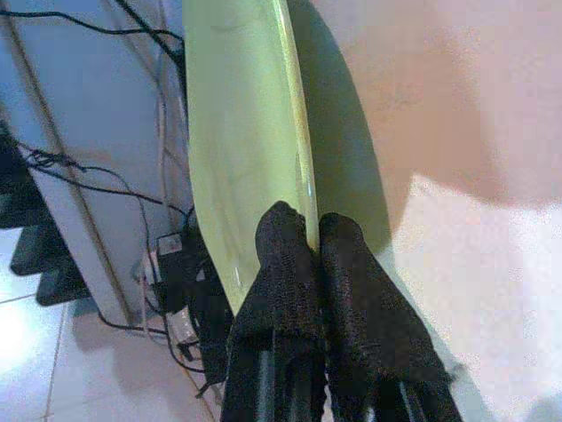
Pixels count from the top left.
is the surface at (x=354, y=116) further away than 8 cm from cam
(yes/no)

Yes

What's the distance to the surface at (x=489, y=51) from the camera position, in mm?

81

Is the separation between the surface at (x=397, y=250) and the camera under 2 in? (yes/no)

No

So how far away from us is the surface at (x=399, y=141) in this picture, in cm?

10.5

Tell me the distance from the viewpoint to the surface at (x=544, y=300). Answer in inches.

3.1

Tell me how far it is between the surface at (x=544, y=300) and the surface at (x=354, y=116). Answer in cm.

7.2

